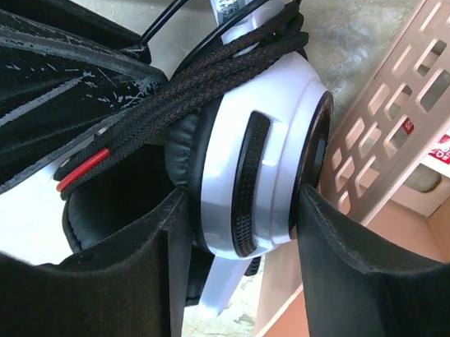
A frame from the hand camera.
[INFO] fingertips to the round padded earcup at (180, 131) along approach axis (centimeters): 0.6
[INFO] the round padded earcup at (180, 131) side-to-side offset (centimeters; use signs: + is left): 2.3
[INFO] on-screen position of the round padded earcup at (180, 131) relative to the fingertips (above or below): above
